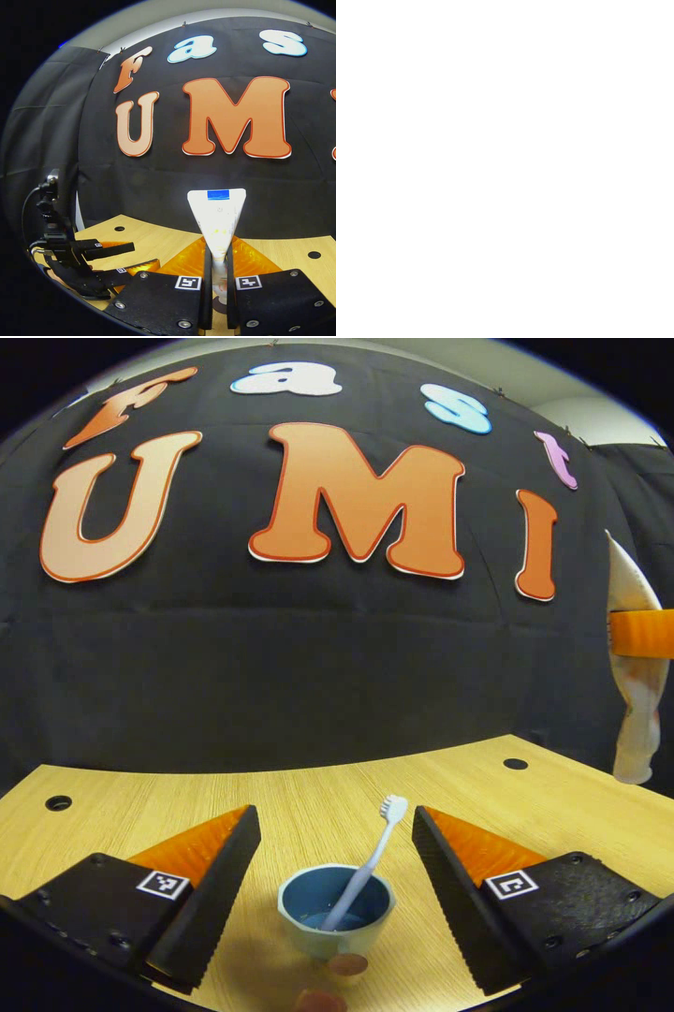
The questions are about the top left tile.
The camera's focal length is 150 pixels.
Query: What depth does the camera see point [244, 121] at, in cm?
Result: 40.2 centimetres
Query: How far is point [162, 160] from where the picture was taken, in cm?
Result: 63.9 centimetres
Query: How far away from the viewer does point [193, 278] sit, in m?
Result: 0.060 metres
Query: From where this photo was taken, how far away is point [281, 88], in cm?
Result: 30.9 centimetres
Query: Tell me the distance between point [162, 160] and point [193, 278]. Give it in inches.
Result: 23.2 inches
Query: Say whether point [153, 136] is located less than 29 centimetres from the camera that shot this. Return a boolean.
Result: false
